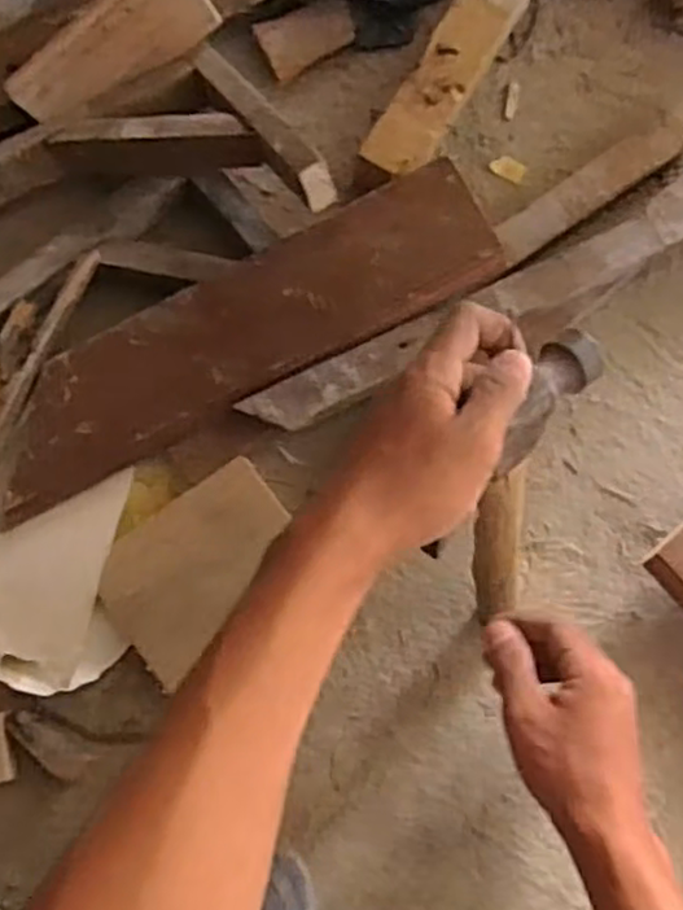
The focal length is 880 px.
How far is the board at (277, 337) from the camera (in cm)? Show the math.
Opposite edges: (0, 506), (502, 248)
True size ≈ 37.3 cm
Size in the image = √((502 - 0)² + (506 - 248)²) = 564 px
Depth = focal length × true size / size in the image = 880 × 37.3 / 564 = 58.2 cm
